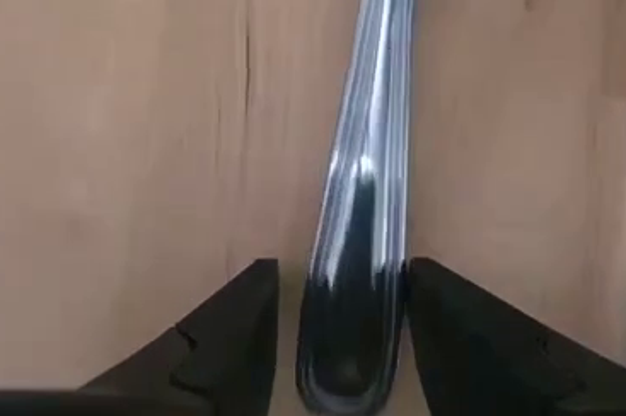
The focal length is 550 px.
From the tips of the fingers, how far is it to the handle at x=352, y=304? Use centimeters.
0.9 centimetres.
